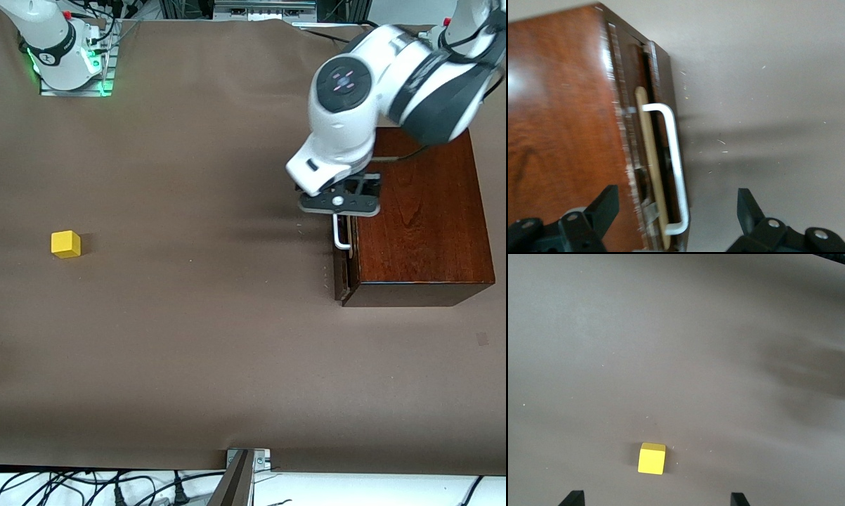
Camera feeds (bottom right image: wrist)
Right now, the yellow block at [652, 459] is 13.2 in from the gripper tips.
